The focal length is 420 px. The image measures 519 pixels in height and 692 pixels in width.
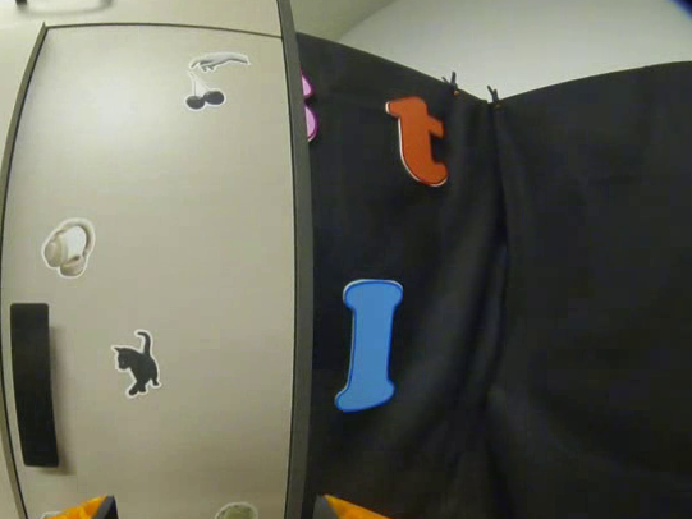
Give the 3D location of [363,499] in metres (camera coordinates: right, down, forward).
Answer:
(0.087, 0.644, 0.843)

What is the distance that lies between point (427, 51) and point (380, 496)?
6.440 feet

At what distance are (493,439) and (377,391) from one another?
434 millimetres

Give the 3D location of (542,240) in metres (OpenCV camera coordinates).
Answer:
(0.541, -0.077, 1.021)

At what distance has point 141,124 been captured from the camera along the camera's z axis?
0.309 meters

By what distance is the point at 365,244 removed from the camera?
893 mm

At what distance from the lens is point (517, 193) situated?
110.7 centimetres

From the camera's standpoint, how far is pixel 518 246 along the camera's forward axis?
108.2 centimetres

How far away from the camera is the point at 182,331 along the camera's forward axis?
0.973 ft

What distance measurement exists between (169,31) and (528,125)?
42.51 inches

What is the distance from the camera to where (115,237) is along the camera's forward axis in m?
0.284

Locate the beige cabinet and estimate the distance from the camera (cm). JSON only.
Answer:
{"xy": [118, 243], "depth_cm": 28.4}

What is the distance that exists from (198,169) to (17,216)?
160 millimetres

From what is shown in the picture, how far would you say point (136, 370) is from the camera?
27.4cm

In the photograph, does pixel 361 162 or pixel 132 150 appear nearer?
pixel 132 150

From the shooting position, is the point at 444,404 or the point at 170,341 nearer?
the point at 170,341

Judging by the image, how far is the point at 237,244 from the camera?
0.330m

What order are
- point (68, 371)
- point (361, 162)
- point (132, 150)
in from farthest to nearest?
point (361, 162), point (132, 150), point (68, 371)
